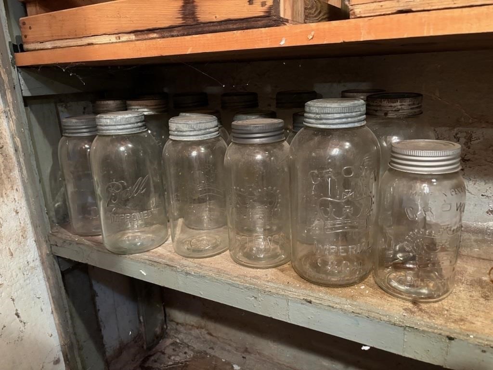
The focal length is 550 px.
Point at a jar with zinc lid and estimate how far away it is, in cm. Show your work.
Location: (334, 193)
Edge pixels: (331, 285), (335, 99)
Size in the image = √((335 − 331)² + (285 − 99)²) = 186 px
True size ≈ 22.2 cm
Depth = focal length × true size / size in the image = 550 × 22.2 / 186 = 65.6 cm
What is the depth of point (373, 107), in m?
0.696
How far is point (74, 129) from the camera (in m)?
0.795
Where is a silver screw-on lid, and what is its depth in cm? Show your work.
Location: (425, 156)
Edge pixels: (390, 156), (460, 157)
Size in the image = √((460 − 390)² + (157 − 156)²) = 70 px
True size ≈ 7.3 cm
Depth = focal length × true size / size in the image = 550 × 7.3 / 70 = 57.4 cm
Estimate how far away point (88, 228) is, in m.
0.846
